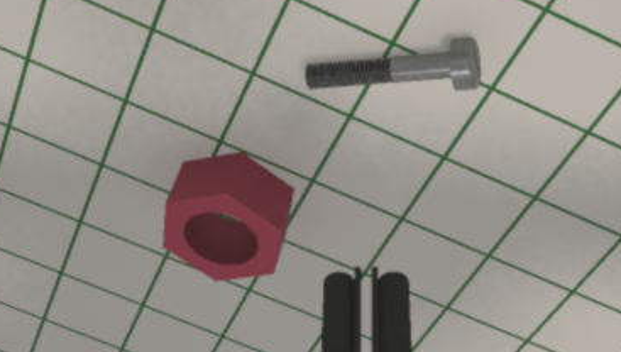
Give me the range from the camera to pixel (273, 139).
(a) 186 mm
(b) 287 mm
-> a
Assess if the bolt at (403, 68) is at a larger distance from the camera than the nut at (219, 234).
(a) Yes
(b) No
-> b
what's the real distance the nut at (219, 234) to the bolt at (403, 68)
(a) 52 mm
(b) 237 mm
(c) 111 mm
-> a
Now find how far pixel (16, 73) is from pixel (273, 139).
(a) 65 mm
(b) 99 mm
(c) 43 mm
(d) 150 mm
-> c
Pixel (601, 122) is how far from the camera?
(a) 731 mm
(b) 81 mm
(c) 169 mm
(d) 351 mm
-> c
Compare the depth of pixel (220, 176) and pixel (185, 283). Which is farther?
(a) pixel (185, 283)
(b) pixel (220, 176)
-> a
